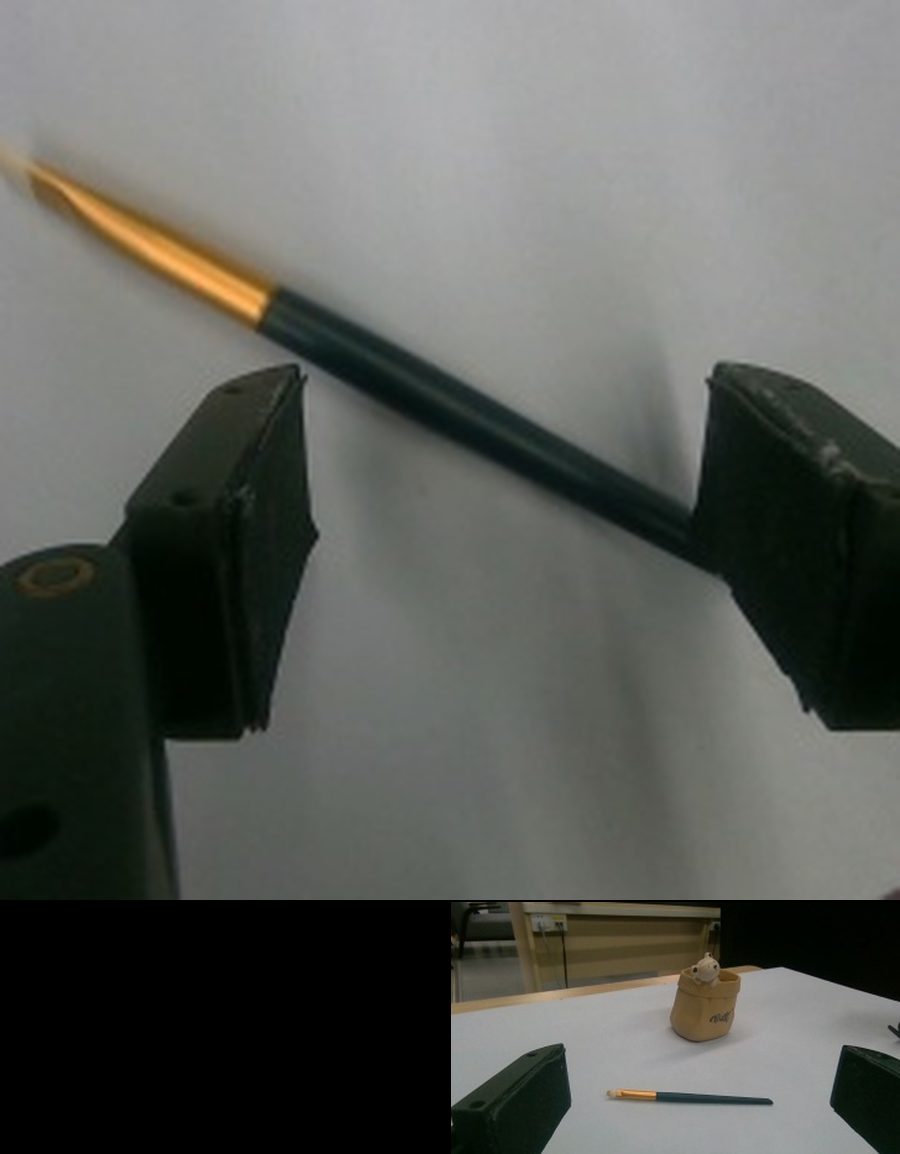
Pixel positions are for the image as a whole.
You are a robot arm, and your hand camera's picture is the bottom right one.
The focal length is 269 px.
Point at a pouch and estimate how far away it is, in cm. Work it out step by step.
Position in the image: (705, 1007)
Edges: (675, 998), (733, 1011)
Apparent span = sqrt((733 - 675)^2 + (1011 - 998)^2) = 59 px
Real span ≈ 7.5 cm
Distance = focal length * real span / apparent span = 269 * 7.5 / 59 = 34.2 cm
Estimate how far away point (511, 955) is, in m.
3.183
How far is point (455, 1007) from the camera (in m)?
0.409
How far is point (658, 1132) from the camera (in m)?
0.211
